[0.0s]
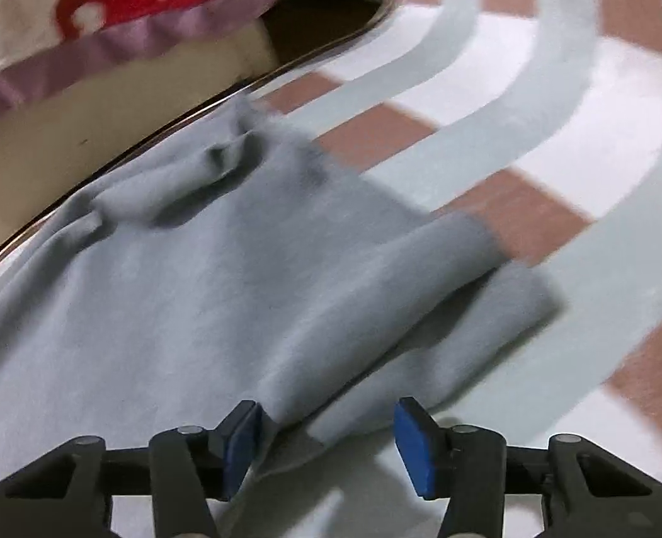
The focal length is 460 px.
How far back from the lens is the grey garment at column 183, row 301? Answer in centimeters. 25.7 cm
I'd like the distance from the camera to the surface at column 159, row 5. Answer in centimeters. 37.0 cm
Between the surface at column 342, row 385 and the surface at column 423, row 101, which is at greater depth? the surface at column 423, row 101
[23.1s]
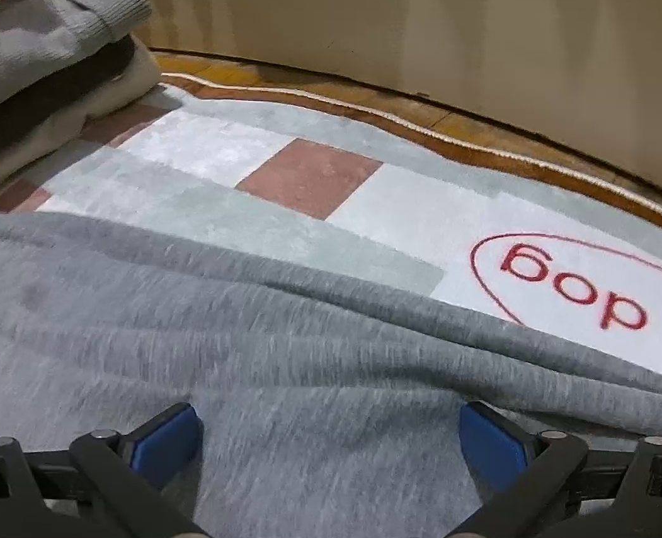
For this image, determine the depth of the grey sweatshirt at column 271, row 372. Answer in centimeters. 14.1 cm
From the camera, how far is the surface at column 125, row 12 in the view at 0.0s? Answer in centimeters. 36.9 cm
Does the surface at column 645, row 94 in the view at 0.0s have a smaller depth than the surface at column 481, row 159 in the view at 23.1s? yep
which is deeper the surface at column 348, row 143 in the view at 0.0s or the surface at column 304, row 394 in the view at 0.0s the surface at column 348, row 143 in the view at 0.0s
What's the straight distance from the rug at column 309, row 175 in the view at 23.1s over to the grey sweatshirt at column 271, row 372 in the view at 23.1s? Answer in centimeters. 16.9 cm
